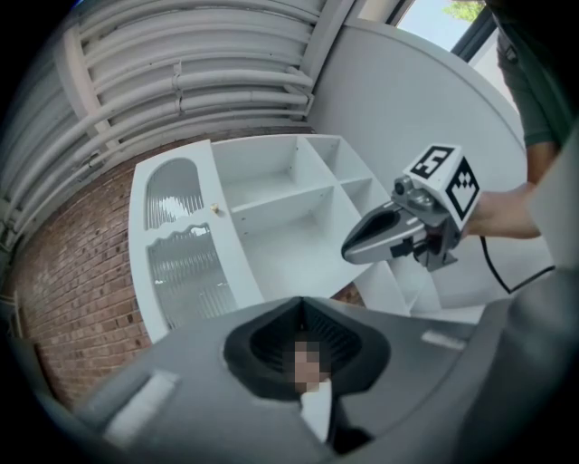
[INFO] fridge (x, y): not in view
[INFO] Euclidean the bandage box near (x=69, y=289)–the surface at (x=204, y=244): not in view
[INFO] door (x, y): (x=180, y=244)
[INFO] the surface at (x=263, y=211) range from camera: 44.1 centimeters
